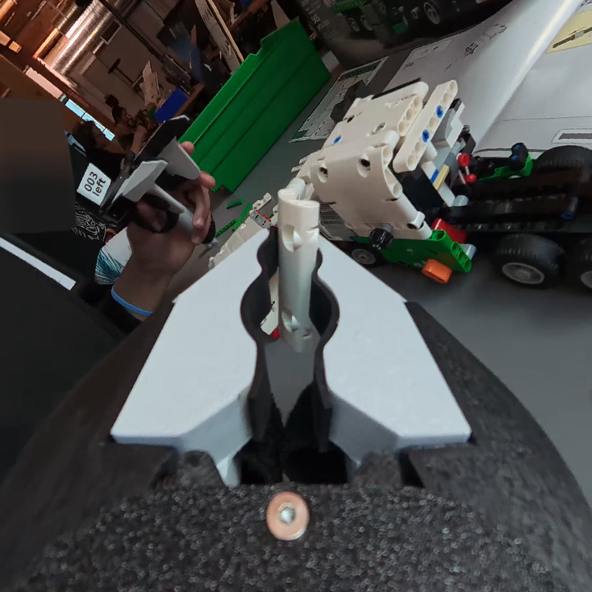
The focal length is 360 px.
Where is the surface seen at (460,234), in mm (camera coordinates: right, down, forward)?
(95, -37, 205)

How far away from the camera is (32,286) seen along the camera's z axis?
355 mm

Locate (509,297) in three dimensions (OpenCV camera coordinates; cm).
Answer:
(11.2, 0.0, 18.9)

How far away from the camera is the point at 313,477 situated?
0.702 feet

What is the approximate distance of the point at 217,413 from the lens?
0.07 meters

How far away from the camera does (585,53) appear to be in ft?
0.73

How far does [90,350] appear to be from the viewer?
1.112ft

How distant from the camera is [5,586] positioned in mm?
49

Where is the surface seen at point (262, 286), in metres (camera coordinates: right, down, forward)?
(-0.010, -0.003, 0.103)

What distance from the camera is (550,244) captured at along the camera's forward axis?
16.0cm

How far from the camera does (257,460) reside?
0.23 metres

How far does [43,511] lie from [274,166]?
53.7 cm

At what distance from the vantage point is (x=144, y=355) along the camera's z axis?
81 millimetres

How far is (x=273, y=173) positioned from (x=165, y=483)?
51.3cm

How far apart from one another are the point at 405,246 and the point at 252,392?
0.16 m

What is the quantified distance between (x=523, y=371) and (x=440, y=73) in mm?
309
